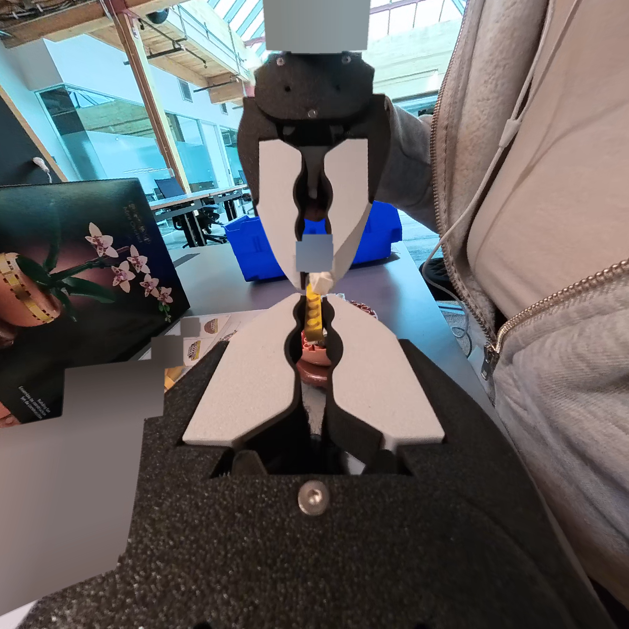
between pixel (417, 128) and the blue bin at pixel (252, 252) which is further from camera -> The blue bin at pixel (252, 252).
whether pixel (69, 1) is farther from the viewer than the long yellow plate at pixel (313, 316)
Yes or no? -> Yes.
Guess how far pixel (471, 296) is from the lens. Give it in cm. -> 20.7 cm.
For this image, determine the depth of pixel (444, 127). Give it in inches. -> 7.3 in.
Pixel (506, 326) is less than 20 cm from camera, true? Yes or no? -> Yes.
